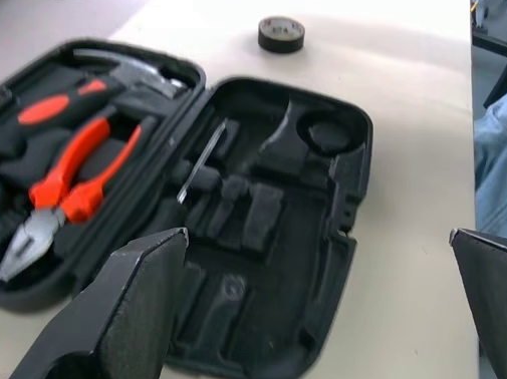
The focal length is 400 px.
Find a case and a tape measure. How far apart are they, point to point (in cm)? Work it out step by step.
Case: pixel (267, 211), depth ≈ 26.1 cm
Tape measure: pixel (281, 34), depth ≈ 42.8 cm
Gap across the image ≈ 19.8 cm
Depth gap = 42.8 - 26.1 = 16.7 cm
Straight-line distance = √(gap across the image² + depth gap²) = √(19.8² + 16.7²) = 25.9 cm
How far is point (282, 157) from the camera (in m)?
0.294
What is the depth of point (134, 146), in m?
0.278
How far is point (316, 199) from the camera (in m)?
0.288
